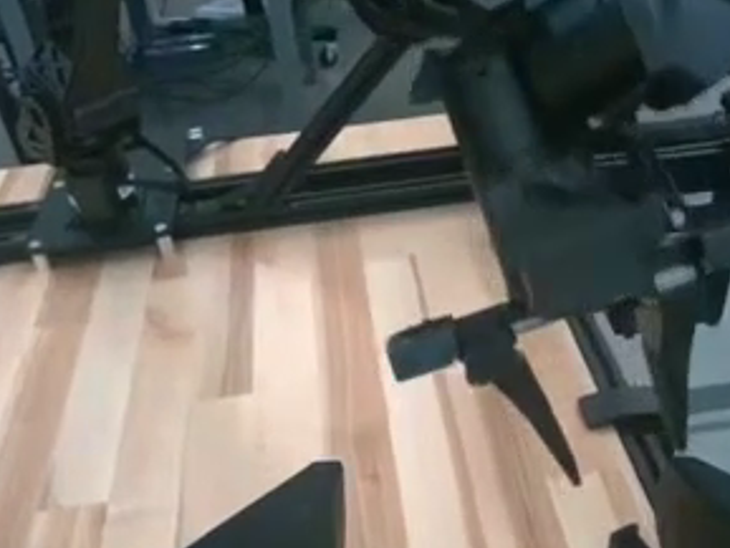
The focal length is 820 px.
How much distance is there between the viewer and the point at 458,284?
67.2cm

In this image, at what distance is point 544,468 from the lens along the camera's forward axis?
1.634ft

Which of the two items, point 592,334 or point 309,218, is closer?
point 592,334

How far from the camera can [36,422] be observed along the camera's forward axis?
587 millimetres

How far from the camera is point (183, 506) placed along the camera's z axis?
50.8 centimetres

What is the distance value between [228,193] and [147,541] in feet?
1.27

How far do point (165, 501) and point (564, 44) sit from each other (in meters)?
0.36

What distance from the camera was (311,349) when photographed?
622 mm

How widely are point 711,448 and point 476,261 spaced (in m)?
1.14

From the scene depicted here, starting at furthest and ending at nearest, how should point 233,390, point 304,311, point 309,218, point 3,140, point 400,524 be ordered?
point 3,140 > point 309,218 > point 304,311 > point 233,390 > point 400,524

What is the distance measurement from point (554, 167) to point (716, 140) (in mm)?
509

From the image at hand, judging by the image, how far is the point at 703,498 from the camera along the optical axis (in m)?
0.09

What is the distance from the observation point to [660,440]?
1.657 feet

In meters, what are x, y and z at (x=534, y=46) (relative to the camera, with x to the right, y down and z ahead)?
(0.072, -0.096, 0.352)

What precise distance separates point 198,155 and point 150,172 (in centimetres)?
9.6

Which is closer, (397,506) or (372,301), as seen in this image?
(397,506)

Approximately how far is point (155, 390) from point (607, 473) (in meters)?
0.32

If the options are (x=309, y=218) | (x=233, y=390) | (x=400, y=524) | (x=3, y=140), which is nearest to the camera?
(x=400, y=524)

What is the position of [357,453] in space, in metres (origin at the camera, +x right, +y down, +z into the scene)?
(-0.005, 0.117, 0.528)

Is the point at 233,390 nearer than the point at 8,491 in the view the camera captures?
No

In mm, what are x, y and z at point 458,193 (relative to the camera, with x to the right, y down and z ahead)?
(89, -75, 780)

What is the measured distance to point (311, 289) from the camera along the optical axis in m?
0.69

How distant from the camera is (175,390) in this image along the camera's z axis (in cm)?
60.0
